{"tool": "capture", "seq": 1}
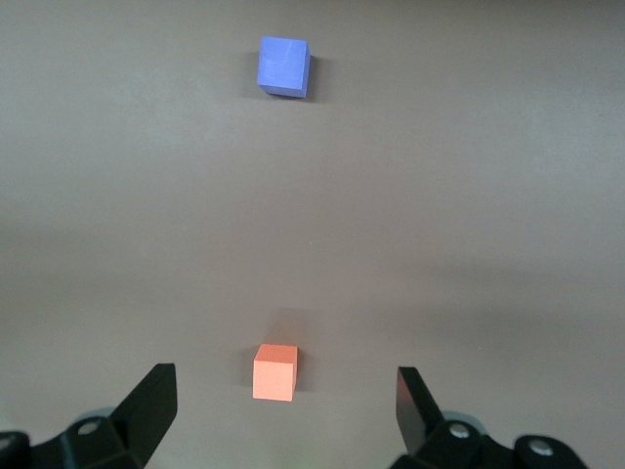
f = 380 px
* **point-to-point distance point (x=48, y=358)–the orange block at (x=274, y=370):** 41.3 cm
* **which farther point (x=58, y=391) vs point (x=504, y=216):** point (x=58, y=391)
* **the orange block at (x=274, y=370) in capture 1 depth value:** 57.3 cm
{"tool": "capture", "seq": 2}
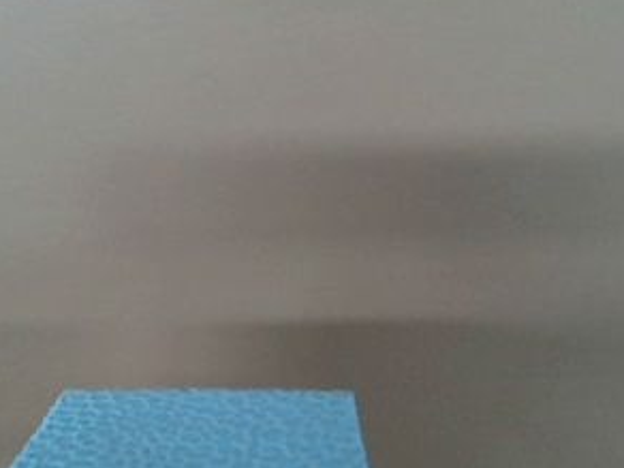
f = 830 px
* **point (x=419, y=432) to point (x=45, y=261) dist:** 14.1 cm
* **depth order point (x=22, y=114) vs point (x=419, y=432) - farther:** point (x=419, y=432)
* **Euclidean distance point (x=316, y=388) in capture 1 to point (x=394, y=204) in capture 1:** 33.2 cm
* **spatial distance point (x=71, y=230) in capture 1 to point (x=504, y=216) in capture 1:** 68.1 cm
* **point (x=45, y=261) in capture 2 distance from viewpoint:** 26.4 cm
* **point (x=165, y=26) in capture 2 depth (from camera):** 25.0 cm
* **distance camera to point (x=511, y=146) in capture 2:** 27.0 cm
